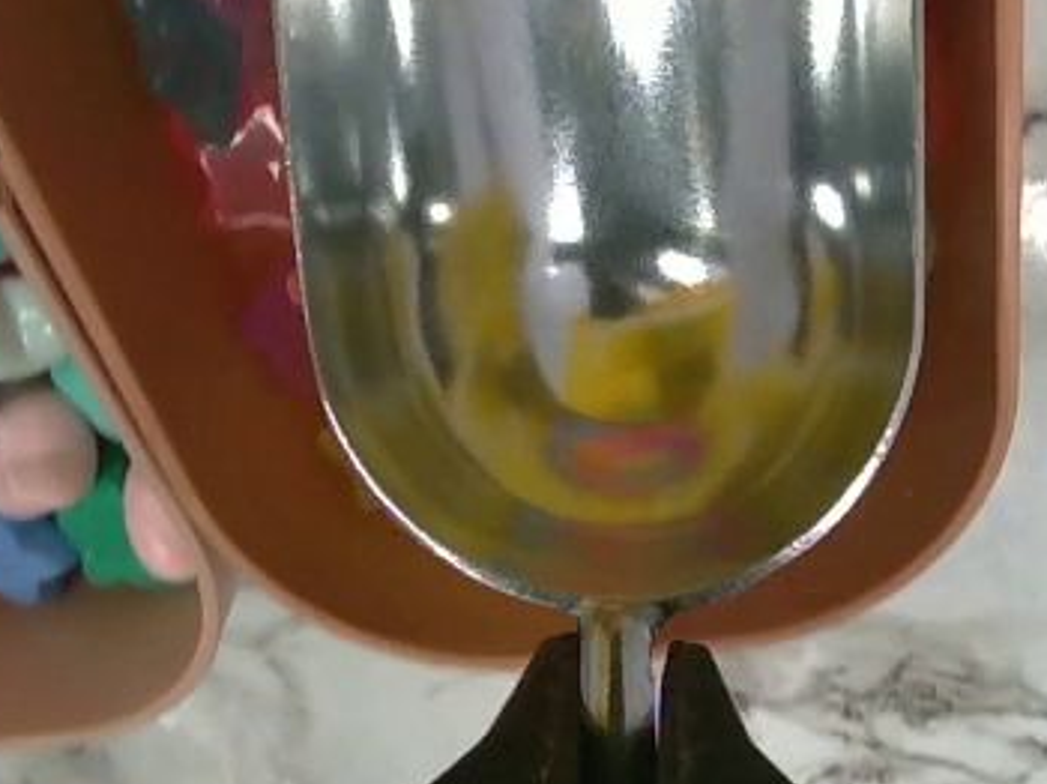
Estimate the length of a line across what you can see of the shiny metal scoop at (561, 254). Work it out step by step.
Actual size ~ 5.9 cm
Edge pixels: (299, 257), (918, 250)
Apparent size = sqrt((918 - 299)**2 + (257 - 250)**2) = 619 px
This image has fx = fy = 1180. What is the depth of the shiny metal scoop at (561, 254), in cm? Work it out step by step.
Depth = focal length * actual size / apparent size = 1180 * 5.9 / 619 = 11.2 cm
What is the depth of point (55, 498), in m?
0.17
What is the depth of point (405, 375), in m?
0.11
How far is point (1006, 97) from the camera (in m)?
0.11
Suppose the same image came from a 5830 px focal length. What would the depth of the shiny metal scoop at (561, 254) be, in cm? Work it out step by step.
Depth = focal length * actual size / apparent size = 5830 * 5.9 / 619 = 55.6 cm
